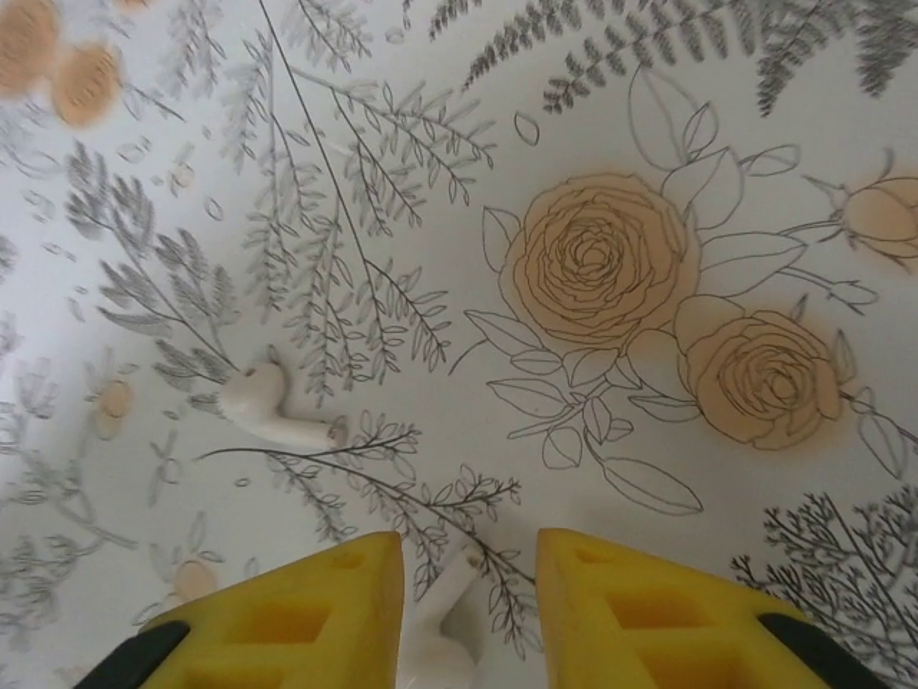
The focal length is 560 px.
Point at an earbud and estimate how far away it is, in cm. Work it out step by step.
Position in the image: (253, 394)
Edges: (234, 374), (313, 450)
Size in the image = sqrt((313 - 234)^2 + (450 - 374)^2) = 110 px
True size: about 2.7 cm
Distance from the camera = focal length * true size / size in the image = 560 * 2.7 / 110 = 13.7 cm
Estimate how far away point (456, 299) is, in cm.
13.2
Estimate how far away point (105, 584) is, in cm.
15.4
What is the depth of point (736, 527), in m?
0.108
